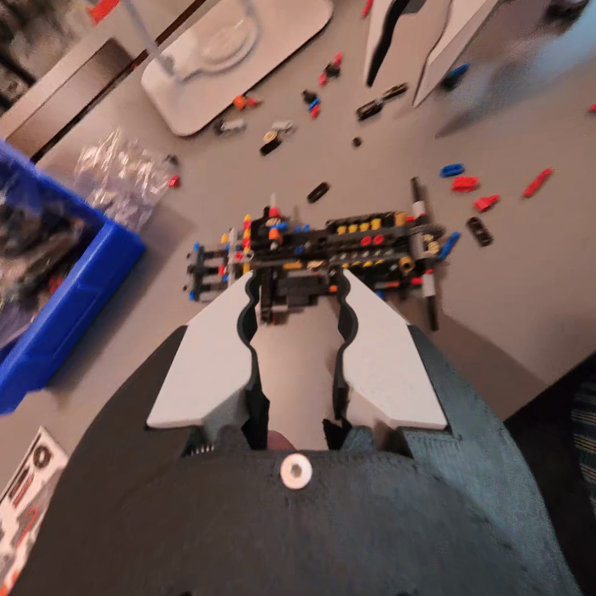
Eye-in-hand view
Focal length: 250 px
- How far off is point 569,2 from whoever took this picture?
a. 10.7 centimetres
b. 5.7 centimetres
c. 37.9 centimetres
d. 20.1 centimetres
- d.
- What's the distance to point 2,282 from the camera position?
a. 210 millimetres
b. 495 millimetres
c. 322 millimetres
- a.
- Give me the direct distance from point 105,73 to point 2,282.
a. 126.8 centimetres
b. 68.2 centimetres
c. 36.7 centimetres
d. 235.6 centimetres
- c.
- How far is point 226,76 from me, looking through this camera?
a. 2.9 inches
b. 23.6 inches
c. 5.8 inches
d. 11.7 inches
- d.
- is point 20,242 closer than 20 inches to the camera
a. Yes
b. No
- a.
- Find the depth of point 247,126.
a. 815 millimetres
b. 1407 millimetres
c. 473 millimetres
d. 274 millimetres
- d.
